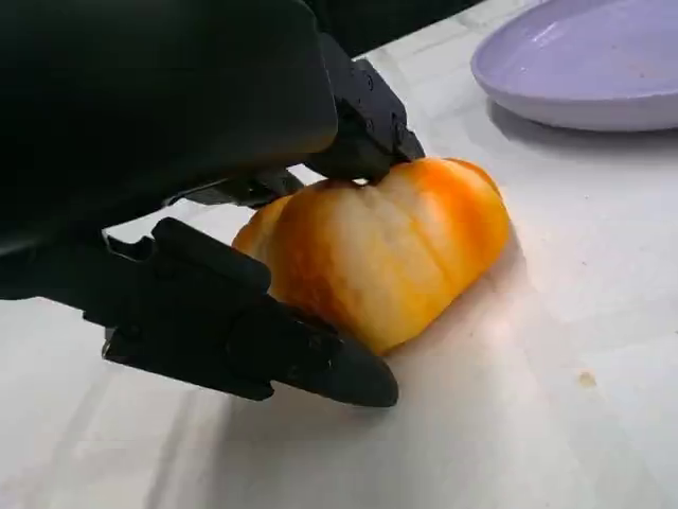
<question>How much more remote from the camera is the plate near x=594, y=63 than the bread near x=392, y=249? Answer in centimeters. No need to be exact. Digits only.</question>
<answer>11</answer>
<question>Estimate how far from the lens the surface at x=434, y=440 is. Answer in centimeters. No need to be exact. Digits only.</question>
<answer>12</answer>
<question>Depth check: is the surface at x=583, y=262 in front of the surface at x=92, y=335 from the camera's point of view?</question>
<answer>yep</answer>
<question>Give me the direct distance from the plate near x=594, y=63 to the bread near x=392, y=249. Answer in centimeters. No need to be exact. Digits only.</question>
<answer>20</answer>
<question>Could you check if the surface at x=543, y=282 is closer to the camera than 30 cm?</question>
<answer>yep</answer>
